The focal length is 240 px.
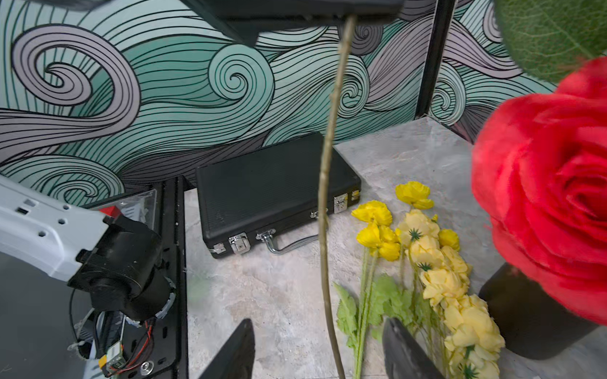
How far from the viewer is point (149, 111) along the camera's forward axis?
516 millimetres

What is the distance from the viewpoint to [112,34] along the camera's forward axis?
433mm

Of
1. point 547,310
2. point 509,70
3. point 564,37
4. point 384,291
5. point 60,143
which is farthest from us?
point 509,70

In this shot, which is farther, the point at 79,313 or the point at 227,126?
the point at 227,126

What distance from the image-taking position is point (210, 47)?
0.488 metres

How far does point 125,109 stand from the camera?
1.639 feet

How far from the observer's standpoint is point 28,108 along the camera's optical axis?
1.476 feet

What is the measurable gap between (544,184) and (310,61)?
571mm

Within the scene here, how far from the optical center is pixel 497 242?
100 millimetres

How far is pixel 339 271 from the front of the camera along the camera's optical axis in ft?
1.331

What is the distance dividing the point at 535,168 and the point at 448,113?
0.747 metres

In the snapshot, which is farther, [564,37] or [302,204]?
[302,204]

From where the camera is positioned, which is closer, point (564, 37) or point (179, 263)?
point (564, 37)

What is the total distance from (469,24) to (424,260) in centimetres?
56.9

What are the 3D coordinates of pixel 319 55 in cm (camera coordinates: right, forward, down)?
(3.9, 57.4, -29.1)

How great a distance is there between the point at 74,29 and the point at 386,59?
2.131ft

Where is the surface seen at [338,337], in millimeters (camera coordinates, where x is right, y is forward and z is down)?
(51, 337, 193)

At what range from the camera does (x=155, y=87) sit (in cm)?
49.5

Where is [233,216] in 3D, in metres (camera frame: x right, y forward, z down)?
(-0.119, 0.425, 0.043)

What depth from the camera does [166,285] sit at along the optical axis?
1.239 feet

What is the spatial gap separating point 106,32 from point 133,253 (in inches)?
14.32

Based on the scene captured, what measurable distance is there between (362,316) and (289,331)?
0.348ft

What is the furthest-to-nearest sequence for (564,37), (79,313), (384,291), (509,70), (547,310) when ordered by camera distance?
(509,70)
(79,313)
(384,291)
(547,310)
(564,37)
